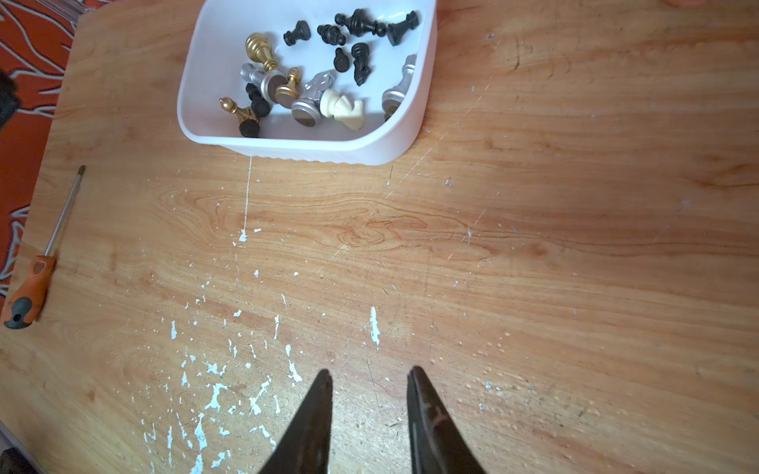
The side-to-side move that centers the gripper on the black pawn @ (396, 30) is 21mm right.
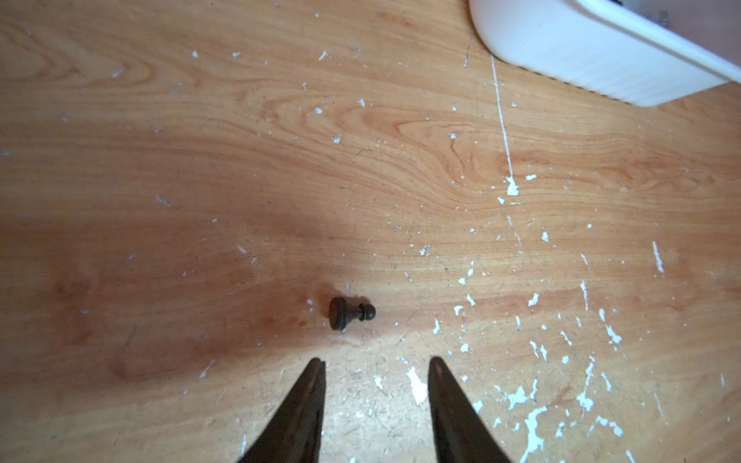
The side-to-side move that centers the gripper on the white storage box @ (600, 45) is 140mm right.
